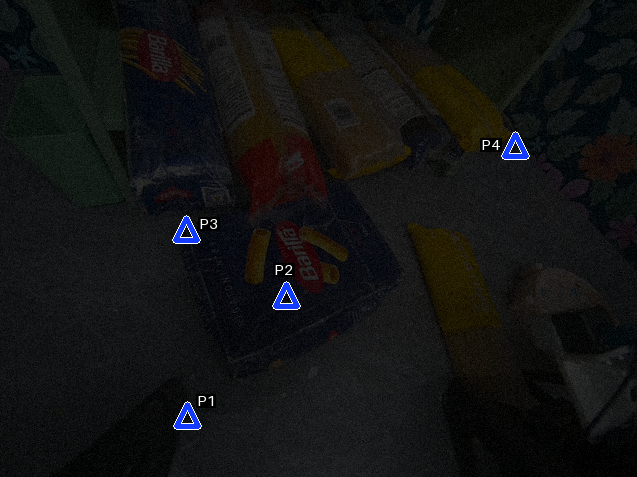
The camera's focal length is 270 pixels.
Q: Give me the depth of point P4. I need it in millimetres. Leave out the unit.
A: 624
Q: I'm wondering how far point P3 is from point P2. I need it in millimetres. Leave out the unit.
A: 115
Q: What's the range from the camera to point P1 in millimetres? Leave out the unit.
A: 241
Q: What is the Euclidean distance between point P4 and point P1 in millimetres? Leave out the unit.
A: 778
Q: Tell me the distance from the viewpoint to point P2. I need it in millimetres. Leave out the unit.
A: 254
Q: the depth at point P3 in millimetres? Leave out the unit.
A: 262
